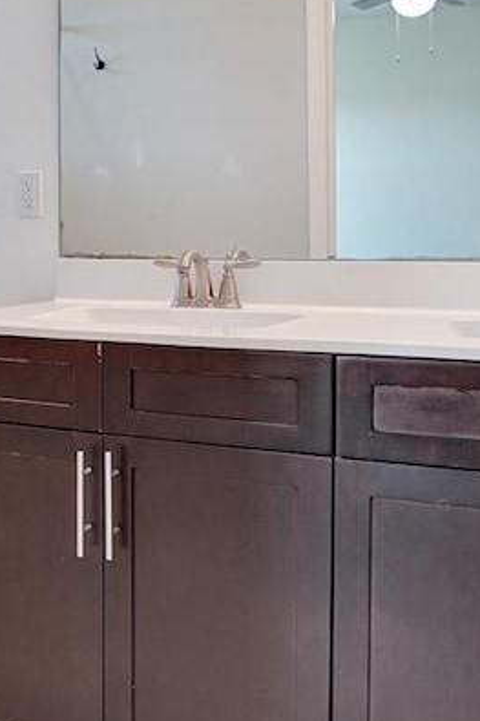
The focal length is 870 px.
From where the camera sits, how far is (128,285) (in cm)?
198

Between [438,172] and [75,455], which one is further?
[438,172]

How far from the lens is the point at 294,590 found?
4.49 feet

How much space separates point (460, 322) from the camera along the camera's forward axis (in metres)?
1.58

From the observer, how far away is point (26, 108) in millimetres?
2036

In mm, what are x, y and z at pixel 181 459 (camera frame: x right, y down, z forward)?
(-99, 154, 1411)

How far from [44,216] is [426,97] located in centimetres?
91

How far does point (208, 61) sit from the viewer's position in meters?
1.87

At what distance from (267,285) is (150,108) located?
488mm

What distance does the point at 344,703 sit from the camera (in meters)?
1.36

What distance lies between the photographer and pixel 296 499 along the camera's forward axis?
4.44ft

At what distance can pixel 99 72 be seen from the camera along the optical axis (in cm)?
195

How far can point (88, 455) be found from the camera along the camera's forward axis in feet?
4.79

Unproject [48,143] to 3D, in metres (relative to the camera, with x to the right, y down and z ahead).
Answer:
(-0.47, -0.53, 2.02)

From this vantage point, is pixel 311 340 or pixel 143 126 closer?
pixel 311 340

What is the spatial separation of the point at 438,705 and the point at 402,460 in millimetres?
341

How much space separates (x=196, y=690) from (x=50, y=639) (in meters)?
0.27

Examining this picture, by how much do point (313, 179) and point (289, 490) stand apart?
74 centimetres

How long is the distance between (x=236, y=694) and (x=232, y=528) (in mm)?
257

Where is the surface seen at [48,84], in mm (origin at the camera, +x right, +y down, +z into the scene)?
(-465, -671, 2008)

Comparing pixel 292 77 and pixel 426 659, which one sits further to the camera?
pixel 292 77
